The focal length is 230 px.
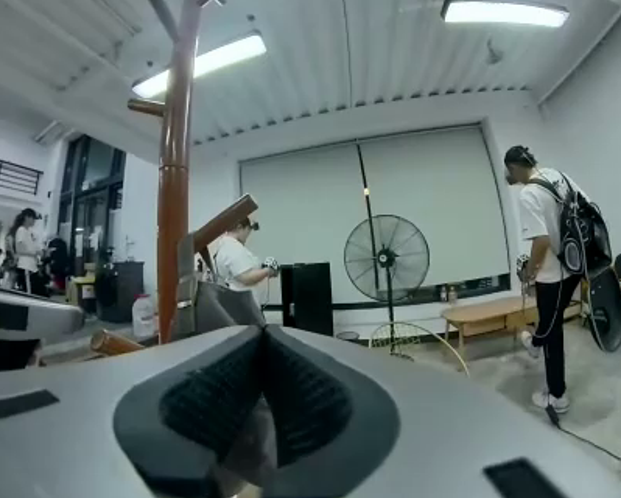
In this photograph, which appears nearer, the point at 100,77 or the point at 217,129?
the point at 100,77

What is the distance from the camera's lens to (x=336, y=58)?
6.802 ft

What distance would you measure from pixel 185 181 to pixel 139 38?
2458 millimetres

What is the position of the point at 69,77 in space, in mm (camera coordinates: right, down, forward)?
(-2491, -1754, 1239)

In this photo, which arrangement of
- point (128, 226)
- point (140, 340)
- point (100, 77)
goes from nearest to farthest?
point (100, 77) → point (140, 340) → point (128, 226)

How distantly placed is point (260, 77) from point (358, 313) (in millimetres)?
3298

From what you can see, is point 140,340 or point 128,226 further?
point 128,226

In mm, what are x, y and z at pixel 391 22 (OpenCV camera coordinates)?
(902, -2093, 1641)

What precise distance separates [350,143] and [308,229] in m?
1.454

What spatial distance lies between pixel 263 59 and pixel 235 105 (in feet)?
2.881

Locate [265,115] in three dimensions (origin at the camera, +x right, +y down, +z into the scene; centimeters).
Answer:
(-60.8, -193.2, 302.9)

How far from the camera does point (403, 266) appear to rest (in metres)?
2.452

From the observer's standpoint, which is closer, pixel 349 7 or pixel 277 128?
pixel 349 7

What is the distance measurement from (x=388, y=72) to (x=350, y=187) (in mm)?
1627

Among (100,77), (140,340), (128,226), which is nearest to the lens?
(100,77)

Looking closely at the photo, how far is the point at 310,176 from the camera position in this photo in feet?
11.461

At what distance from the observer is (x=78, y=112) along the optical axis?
1.685 metres

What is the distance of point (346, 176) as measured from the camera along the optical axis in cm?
340.2

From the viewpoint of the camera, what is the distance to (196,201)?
11.935 ft

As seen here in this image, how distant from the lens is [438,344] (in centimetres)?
281.8

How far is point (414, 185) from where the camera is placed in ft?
10.546

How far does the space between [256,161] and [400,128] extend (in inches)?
90.81

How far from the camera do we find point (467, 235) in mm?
3096
